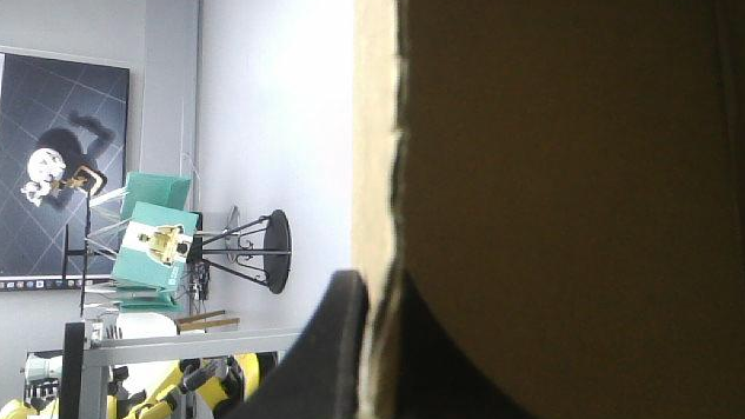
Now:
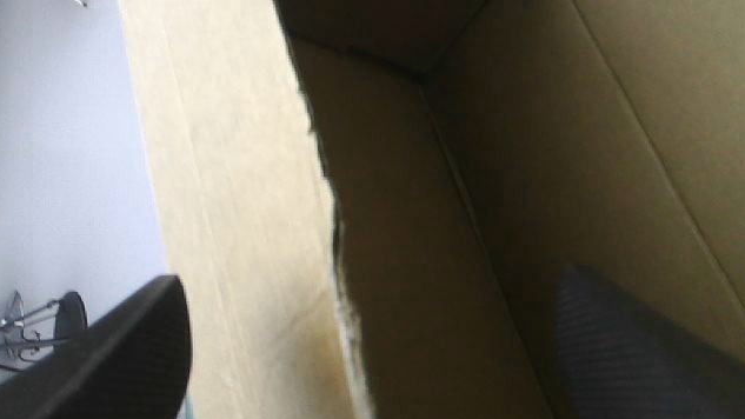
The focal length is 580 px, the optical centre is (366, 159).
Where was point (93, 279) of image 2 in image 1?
[296, 201]
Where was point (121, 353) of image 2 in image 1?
on the gripper
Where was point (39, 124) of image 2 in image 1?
[255, 58]
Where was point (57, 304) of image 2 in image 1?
[266, 219]
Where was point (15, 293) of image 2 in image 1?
[234, 208]
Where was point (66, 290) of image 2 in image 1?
[274, 208]
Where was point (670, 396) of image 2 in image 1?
on the gripper
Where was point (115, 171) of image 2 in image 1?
[317, 103]
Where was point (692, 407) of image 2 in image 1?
on the gripper
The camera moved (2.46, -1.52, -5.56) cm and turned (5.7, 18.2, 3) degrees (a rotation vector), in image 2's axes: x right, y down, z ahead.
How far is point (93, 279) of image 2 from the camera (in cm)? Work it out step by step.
Match in image 1: (296, 201)
Lens distortion: small
Without the rotation = (296, 201) rotated by (-5.7, -18.2, -3) degrees = (96, 276)
Disparity in x = 96 - 93 = 3 px, too small to triangulate
Depth ≈ 271.9 cm
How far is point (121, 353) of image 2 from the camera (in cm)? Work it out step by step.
Match in image 1: it moves with the camera, so can't triangulate
Depth ≈ 9.0 cm
